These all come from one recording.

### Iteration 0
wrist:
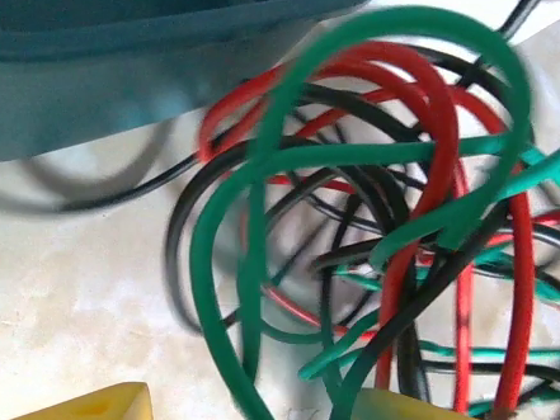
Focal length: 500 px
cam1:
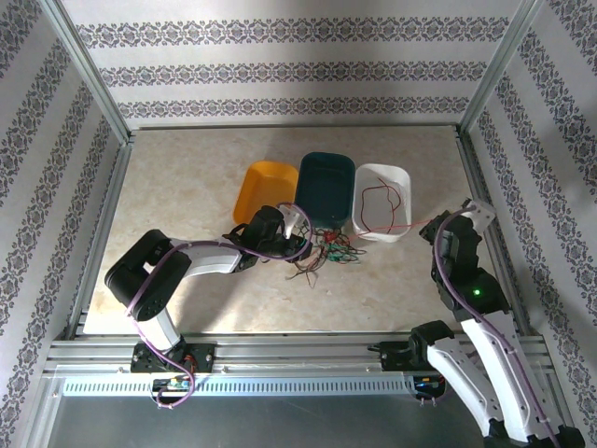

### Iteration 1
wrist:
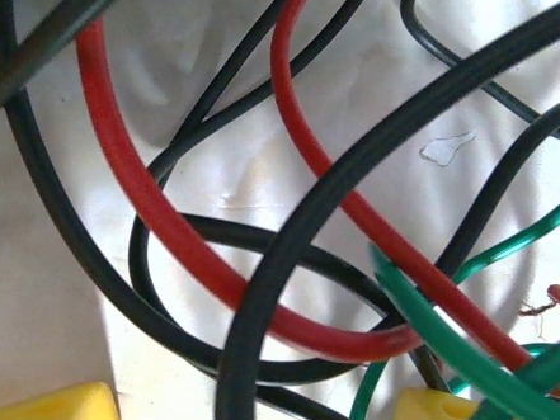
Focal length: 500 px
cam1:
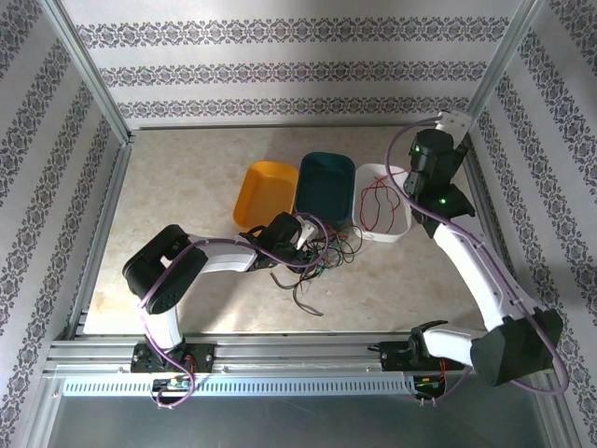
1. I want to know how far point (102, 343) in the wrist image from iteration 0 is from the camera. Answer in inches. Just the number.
5.1
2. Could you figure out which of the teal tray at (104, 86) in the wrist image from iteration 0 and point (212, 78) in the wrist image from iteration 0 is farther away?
point (212, 78) in the wrist image from iteration 0
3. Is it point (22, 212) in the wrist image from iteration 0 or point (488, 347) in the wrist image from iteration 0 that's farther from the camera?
point (488, 347) in the wrist image from iteration 0
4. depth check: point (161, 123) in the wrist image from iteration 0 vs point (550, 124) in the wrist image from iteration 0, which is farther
point (550, 124) in the wrist image from iteration 0
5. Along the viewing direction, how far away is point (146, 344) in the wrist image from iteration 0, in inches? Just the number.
5.4
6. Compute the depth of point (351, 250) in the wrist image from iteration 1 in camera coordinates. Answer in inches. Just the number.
4.4
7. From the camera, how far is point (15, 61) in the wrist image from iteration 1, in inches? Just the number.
2.4
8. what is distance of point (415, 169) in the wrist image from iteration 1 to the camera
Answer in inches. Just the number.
4.8
